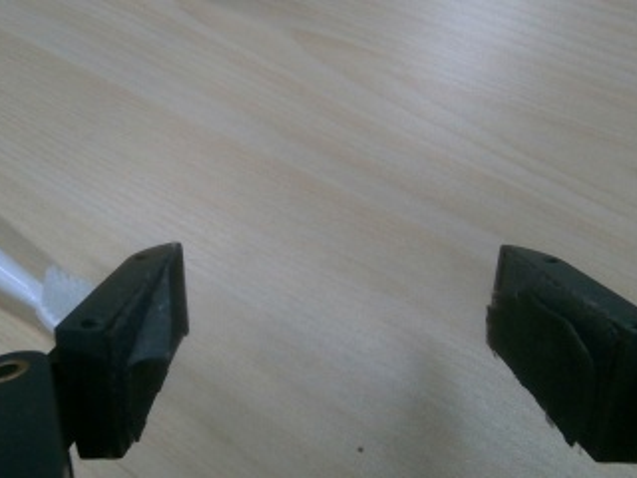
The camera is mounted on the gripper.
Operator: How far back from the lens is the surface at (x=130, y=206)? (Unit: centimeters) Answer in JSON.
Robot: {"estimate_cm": 14.8}
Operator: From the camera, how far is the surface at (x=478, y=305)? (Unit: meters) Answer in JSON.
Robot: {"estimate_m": 0.138}
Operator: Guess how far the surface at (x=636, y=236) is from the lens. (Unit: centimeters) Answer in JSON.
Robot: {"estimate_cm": 15.2}
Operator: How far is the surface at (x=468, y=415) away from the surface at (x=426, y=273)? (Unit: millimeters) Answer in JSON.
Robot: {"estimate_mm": 43}
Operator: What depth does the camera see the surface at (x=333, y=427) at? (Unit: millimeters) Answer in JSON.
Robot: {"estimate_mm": 119}
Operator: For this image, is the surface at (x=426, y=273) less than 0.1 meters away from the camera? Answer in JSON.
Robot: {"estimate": false}
